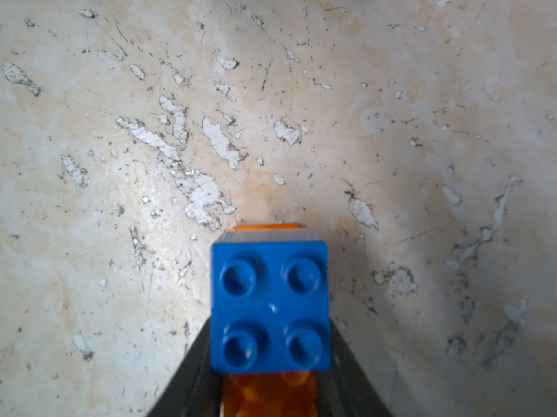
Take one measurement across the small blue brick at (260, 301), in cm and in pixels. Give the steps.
True size ~ 3.0 cm
Opposite edges: (211, 303), (328, 299)
Apparent size = sqrt((328 - 211)**2 + (303 - 299)**2) = 117 px
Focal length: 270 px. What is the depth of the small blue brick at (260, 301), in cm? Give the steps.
Distance from the camera = focal length * true size / apparent size = 270 * 3.0 / 117 = 6.9 cm
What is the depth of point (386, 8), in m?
0.145
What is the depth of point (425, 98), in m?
0.139
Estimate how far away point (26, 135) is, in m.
0.145
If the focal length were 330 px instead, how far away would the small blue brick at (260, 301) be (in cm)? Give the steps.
Distance from the camera = focal length * true size / apparent size = 330 * 3.0 / 117 = 8.5 cm
